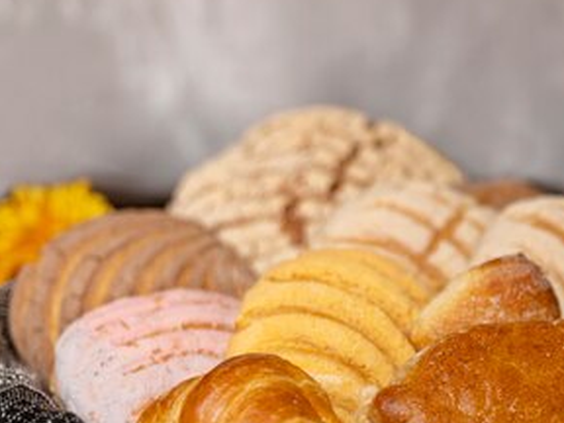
How far away from the viewer does the point at (365, 228) sit? Answer: 0.918 meters.
Where along the depth axis is the crusty bread loaf at (543, 390), counting from the camera? Answer: It's 0.767 meters away.
How far is the crusty bread loaf at (543, 390) to the brown sugar concha at (302, 177)? Answer: I get 0.326 meters.
quick q: the brown sugar concha at (302, 177) under 0.7 meters from the cam? Answer: No.
Which one is more in the foreground, the point at (500, 155) or the point at (71, 265)? Answer: The point at (71, 265) is in front.
Tell me how far it is between the point at (500, 155) and the point at (40, 38). Answer: About 0.276 meters apart.
